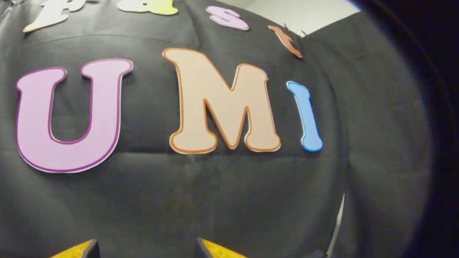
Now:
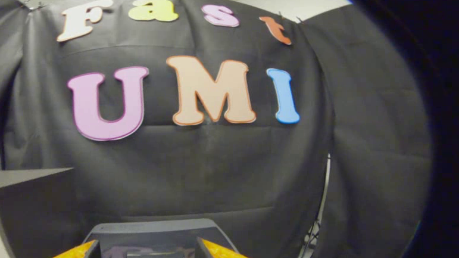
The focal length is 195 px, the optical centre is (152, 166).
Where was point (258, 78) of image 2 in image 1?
[279, 92]
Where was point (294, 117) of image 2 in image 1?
[318, 143]
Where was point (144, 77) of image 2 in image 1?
[126, 75]
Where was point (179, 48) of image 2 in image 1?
[179, 43]
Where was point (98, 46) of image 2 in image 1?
[68, 35]
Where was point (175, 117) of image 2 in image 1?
[174, 140]
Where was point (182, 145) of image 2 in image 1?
[180, 186]
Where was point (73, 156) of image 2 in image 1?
[10, 192]
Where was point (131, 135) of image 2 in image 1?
[99, 167]
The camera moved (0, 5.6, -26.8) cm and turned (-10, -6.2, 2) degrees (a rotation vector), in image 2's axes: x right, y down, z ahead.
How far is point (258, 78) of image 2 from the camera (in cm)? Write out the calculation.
Same point in image 1: (279, 92)
Lens distortion: too large to triangulate
Estimated depth ≈ 66.2 cm
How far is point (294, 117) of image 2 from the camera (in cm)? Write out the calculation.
Same point in image 1: (318, 143)
Lens distortion: too large to triangulate
Estimated depth ≈ 68.7 cm
